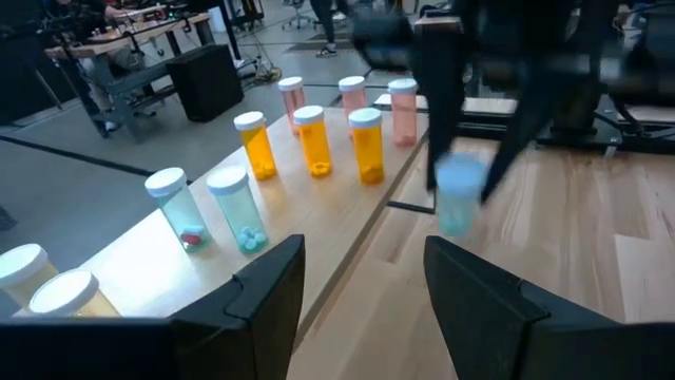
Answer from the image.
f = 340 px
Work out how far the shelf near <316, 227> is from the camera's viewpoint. About 0.9 feet.
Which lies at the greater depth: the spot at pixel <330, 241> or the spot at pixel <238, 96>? The spot at pixel <238, 96>.
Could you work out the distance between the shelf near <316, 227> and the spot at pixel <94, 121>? About 13.1 feet.
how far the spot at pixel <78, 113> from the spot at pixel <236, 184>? About 16.7 feet.
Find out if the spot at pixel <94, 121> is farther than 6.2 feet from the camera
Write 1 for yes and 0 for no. 1
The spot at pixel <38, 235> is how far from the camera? About 6.9 feet.
